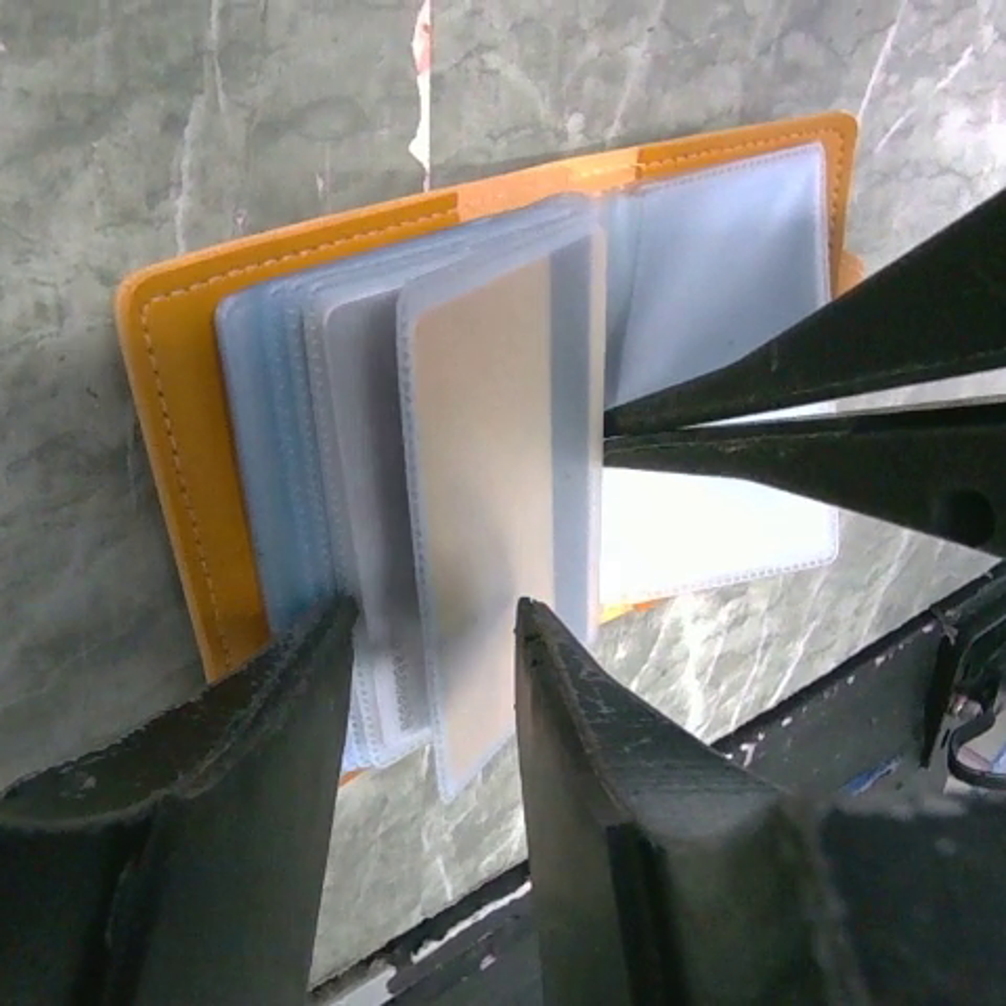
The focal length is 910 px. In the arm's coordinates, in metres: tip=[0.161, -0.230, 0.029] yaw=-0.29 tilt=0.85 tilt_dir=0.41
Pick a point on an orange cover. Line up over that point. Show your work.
Orange cover: pixel (170, 294)
Spot straight below the gripper: (430, 614)
Offset right in the picture ~ -0.032 m
Offset up in the picture ~ 0.053 m
Picture right, in the arm's axes = (cos(yaw), sin(yaw)) = (cos(-0.29), sin(-0.29)) = (0.958, -0.286)
Picture up, in the arm's axes = (-sin(yaw), cos(yaw)) = (0.286, 0.958)
Move = offset right * picture right + offset up * picture up = -0.032 * (0.958, -0.286) + 0.053 * (0.286, 0.958) = (-0.015, 0.060) m
Goal = tip + move = (0.161, -0.230) + (-0.015, 0.060) = (0.146, -0.170) m
Distance to move = sqrt((-0.015)**2 + 0.060**2) = 0.062 m
Lined up already (within 0.02 m)? 0.062 >= 0.02, so no
